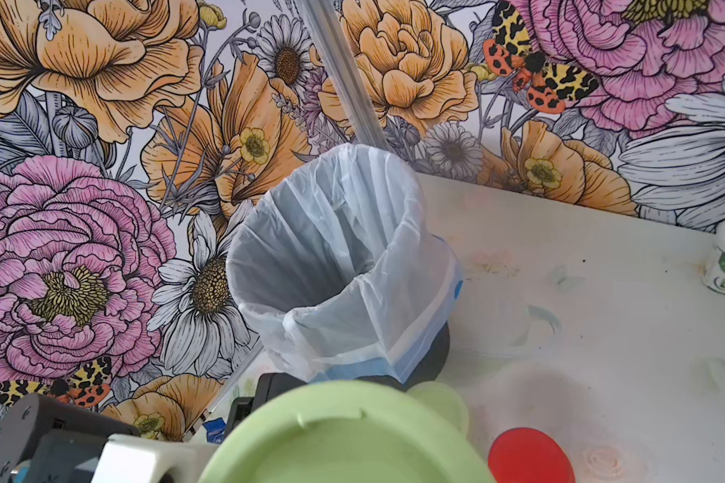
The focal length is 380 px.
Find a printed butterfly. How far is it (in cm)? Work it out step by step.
Position in the image: (555, 83)
Edge pixels: (493, 30), (575, 101)
Apparent span = sqrt((575 - 493)^2 + (101 - 30)^2) = 108 px
Physical span ≈ 13.7 cm
Depth = focal length * physical span / apparent span = 380 * 13.7 / 108 = 48.2 cm
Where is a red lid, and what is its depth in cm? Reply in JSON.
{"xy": [529, 465], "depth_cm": 33.3}
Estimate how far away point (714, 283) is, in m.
0.441
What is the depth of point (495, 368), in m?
0.518
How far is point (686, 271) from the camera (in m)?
0.475
